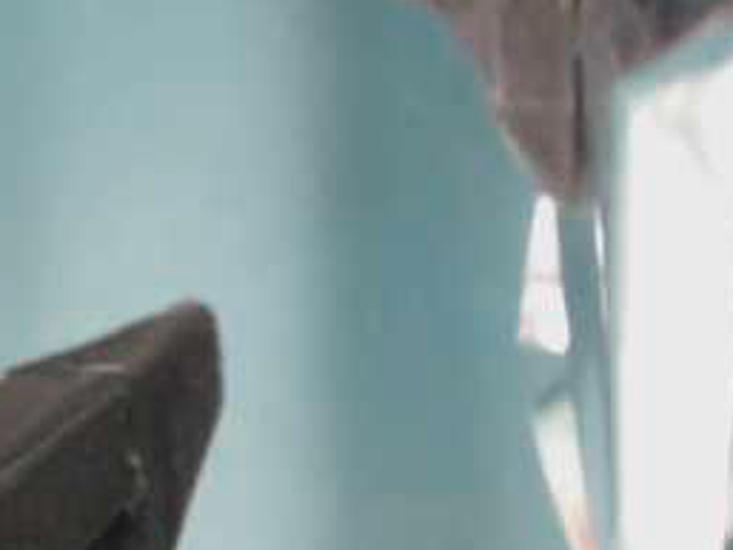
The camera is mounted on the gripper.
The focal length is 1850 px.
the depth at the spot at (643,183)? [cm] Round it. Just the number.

17

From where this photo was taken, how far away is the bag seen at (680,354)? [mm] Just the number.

169

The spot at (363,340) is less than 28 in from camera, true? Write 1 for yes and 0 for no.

1

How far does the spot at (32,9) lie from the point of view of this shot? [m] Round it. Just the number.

0.29

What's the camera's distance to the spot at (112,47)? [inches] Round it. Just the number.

12

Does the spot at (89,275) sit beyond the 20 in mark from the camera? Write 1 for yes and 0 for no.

0

